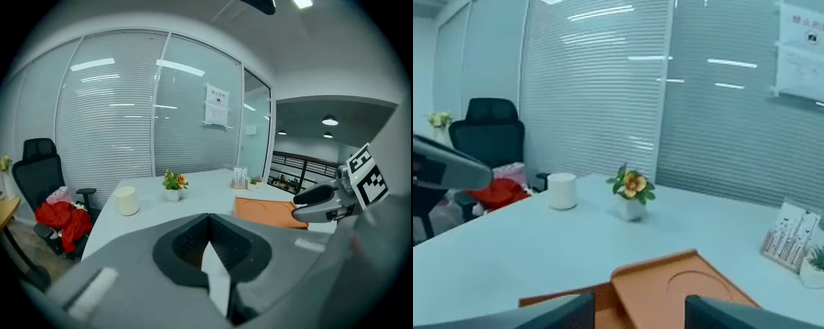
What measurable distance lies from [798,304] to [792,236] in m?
0.16

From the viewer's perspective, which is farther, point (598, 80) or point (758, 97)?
point (598, 80)

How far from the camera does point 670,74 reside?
0.96 metres

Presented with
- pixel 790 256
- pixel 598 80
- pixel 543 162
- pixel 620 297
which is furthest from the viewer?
pixel 543 162

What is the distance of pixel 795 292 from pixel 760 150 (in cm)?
72.9

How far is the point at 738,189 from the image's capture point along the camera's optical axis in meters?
0.88

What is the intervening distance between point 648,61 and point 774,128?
2.262ft

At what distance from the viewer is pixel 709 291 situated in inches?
7.65

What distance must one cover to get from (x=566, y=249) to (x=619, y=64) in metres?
1.00

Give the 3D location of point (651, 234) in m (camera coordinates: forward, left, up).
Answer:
(0.451, -0.076, -0.164)

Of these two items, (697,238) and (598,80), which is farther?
(598,80)

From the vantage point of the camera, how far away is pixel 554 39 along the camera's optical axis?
1.25 m

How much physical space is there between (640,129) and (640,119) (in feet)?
0.16

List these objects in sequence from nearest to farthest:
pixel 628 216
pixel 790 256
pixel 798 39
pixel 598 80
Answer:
pixel 790 256, pixel 628 216, pixel 798 39, pixel 598 80

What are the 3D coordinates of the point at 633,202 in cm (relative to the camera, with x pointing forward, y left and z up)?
(49.8, -3.8, -9.4)

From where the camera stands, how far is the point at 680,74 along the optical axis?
93.9 cm

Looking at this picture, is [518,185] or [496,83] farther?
[496,83]

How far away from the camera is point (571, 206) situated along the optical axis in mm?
577

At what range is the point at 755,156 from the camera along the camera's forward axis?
822 millimetres

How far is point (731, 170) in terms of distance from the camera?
88.3cm

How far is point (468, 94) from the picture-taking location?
1583 mm

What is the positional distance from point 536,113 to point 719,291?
149.2 cm

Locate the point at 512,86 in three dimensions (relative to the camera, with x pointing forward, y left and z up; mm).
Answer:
(1483, 811, 612)
